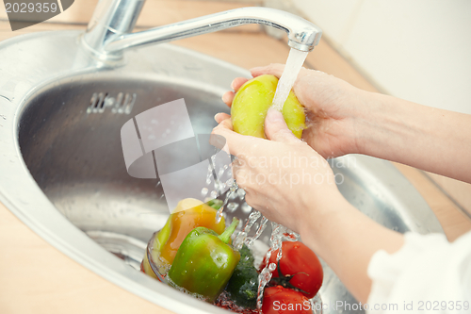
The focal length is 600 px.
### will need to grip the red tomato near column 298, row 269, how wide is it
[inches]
approximately 2.6 inches

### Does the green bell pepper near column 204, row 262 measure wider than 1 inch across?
yep

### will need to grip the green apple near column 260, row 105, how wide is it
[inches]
approximately 3.1 inches

